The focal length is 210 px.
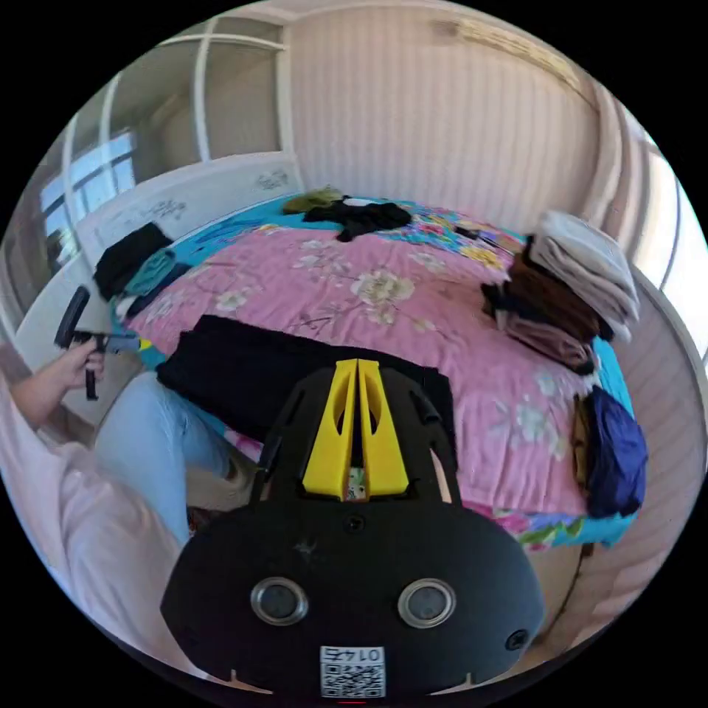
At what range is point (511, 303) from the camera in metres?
0.415

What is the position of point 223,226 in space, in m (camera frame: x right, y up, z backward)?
(-0.847, 0.854, -1.004)

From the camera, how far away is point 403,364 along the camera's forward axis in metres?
0.360

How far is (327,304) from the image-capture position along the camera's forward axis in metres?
0.490

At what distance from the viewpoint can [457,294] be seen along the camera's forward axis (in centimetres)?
53.8

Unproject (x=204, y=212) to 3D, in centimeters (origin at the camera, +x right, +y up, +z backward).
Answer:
(-97.4, 94.8, -91.2)

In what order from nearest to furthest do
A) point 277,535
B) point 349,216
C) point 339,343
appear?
point 277,535 < point 339,343 < point 349,216

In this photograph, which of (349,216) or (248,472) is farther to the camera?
(349,216)

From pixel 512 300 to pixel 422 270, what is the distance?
0.982ft

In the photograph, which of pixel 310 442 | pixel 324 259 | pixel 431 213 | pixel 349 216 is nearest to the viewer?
pixel 310 442

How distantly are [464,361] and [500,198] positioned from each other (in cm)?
180.8

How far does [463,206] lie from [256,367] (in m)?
1.967

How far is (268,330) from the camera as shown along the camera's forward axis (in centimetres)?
41.4

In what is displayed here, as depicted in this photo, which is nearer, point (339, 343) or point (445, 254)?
point (339, 343)

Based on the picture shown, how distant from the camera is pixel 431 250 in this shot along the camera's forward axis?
2.416 feet

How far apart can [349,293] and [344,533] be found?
0.534 meters

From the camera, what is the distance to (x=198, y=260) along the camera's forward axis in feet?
2.333

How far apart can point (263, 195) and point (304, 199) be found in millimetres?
479

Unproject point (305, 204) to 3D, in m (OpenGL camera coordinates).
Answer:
(-0.332, 1.029, -1.122)

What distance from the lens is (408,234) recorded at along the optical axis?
856 millimetres

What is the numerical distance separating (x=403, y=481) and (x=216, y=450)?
28.80 inches

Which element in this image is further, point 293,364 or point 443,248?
point 443,248

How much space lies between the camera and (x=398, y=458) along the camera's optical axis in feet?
0.215
